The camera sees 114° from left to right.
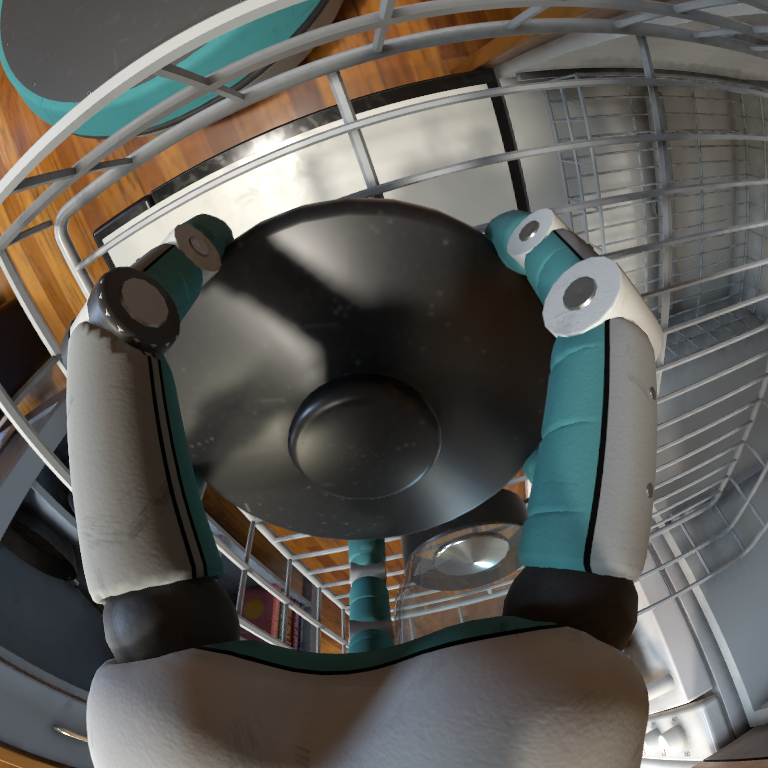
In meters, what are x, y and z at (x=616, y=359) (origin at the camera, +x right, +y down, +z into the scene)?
(0.034, -0.004, 0.049)

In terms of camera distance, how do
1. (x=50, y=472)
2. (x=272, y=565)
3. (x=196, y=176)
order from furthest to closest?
(x=272, y=565), (x=50, y=472), (x=196, y=176)

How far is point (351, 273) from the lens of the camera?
3.98 inches

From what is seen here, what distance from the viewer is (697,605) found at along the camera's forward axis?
0.30m

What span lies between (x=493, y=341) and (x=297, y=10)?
52.9 cm

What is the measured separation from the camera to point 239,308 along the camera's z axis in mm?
104

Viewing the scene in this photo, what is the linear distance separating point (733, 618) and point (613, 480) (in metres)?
0.49

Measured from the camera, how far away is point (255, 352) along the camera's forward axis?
4.39 inches

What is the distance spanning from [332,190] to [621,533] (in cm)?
58.1

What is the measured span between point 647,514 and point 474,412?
0.298 ft

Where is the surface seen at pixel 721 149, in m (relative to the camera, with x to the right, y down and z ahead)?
(0.689, -0.478, 0.464)

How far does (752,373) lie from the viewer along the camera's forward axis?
48.2 centimetres

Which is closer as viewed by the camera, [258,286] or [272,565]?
[258,286]

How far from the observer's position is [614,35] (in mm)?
185

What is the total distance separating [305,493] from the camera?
0.15 m

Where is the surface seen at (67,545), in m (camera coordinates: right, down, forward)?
(-0.636, 0.325, 0.542)

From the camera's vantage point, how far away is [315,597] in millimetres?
1349

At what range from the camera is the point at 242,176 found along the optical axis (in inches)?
19.34

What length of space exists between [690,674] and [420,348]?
49.3cm

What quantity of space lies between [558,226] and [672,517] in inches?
17.08

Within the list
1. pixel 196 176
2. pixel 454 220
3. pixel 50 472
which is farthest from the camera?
pixel 50 472

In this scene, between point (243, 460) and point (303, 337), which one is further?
point (243, 460)

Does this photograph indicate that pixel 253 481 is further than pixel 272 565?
No
